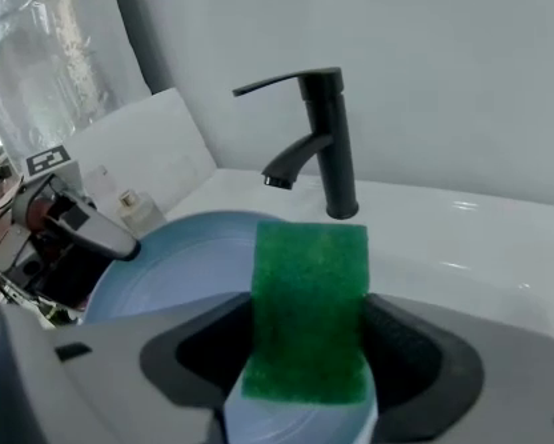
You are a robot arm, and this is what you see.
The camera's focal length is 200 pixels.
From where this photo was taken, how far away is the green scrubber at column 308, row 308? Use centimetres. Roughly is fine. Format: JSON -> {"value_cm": 11}
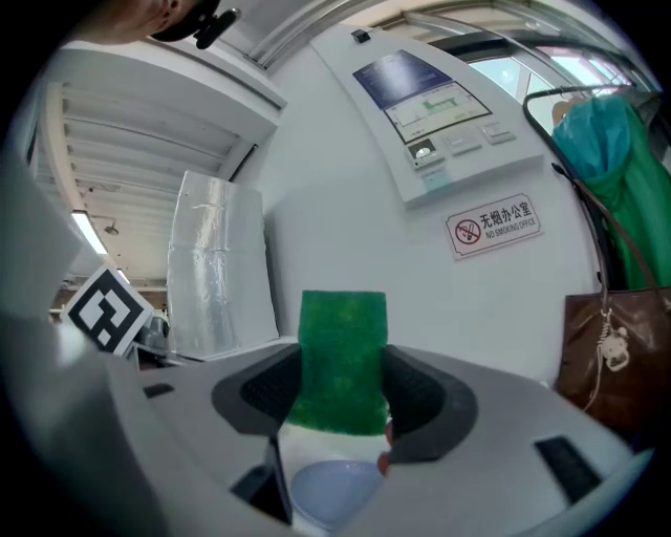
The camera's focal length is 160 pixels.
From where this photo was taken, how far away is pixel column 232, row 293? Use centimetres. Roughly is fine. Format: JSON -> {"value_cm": 48}
